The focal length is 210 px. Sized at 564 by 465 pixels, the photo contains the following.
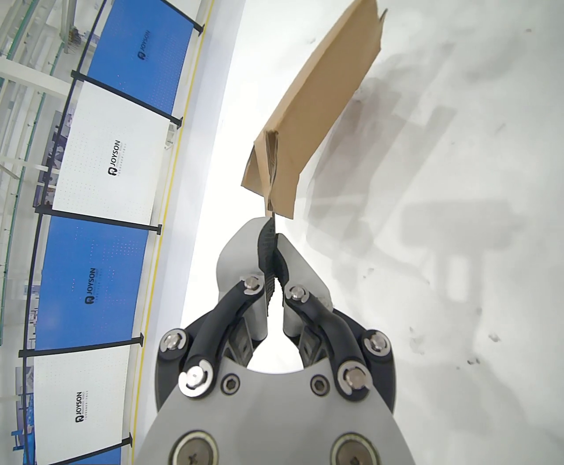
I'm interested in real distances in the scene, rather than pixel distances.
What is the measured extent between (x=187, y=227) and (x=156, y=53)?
215.9 centimetres

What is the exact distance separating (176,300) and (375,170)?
2104 mm

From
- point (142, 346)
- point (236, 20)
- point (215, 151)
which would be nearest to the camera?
point (215, 151)

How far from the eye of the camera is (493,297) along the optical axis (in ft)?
0.421

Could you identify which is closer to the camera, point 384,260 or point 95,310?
point 384,260

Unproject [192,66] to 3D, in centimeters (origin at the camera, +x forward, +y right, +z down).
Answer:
(258.7, -104.9, -218.5)

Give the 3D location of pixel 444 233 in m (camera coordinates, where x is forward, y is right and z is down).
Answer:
(0.153, 0.127, -0.003)

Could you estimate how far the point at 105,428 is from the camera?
2197 mm

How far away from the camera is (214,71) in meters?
2.106

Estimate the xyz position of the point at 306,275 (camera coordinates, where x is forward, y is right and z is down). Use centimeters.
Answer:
(9.6, 1.5, 1.7)

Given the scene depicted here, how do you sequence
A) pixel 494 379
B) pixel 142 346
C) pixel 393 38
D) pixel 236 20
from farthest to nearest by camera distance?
1. pixel 142 346
2. pixel 236 20
3. pixel 393 38
4. pixel 494 379

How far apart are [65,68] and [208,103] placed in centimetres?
212.8

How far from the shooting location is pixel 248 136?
35.5cm

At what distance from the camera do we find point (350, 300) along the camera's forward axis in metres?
0.196

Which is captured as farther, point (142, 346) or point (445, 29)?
point (142, 346)

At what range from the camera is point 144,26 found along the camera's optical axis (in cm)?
218.5

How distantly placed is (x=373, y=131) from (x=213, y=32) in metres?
3.272

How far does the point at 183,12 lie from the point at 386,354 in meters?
3.947

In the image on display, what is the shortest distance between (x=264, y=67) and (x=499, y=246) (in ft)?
1.333

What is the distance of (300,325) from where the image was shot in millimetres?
80

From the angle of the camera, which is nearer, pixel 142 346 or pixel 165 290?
pixel 165 290

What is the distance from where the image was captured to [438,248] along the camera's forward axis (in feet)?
0.506

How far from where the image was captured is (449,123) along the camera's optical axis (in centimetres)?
15.8
